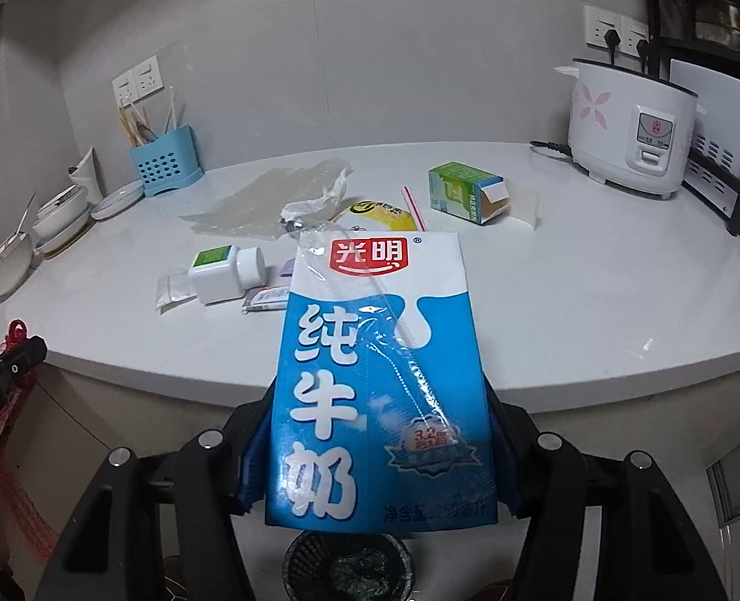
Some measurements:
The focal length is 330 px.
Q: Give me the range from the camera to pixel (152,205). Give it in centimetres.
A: ~58 centimetres
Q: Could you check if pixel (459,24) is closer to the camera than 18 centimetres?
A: No
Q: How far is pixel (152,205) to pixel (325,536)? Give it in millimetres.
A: ~844 millimetres
